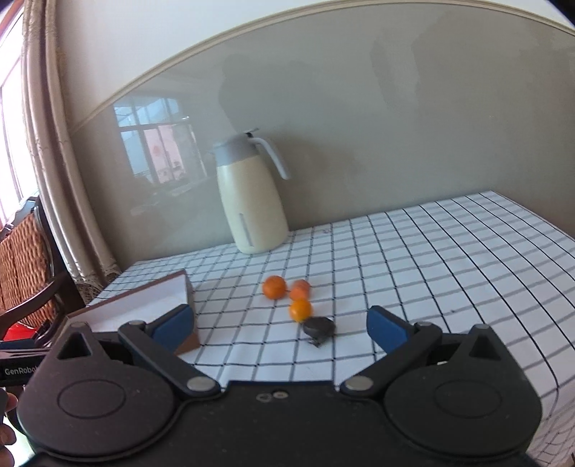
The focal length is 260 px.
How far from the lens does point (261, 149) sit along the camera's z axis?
0.591m

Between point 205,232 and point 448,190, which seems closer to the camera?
point 448,190

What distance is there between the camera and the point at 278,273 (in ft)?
1.652

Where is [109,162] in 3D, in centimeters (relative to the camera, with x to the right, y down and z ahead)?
(-55.6, -26.7, 71.3)

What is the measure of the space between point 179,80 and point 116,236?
55.9 centimetres

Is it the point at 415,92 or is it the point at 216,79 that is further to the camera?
the point at 216,79

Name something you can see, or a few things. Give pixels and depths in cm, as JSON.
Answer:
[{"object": "dark fruit", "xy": [318, 327], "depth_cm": 30.4}, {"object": "orange fruit", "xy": [300, 309], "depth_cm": 34.6}]

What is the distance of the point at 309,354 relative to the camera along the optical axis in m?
0.297

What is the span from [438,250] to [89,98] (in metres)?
1.081

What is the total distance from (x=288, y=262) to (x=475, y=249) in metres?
0.355

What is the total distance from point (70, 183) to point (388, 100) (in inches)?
38.07

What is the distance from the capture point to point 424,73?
48.2 centimetres

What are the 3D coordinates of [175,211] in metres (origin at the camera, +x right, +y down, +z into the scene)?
(-0.305, -0.095, 0.738)

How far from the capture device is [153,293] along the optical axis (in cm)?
51.1

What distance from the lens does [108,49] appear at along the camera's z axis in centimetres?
56.5

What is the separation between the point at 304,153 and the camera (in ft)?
2.031

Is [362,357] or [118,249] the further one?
[118,249]

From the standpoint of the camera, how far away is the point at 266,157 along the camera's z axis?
1.981 ft
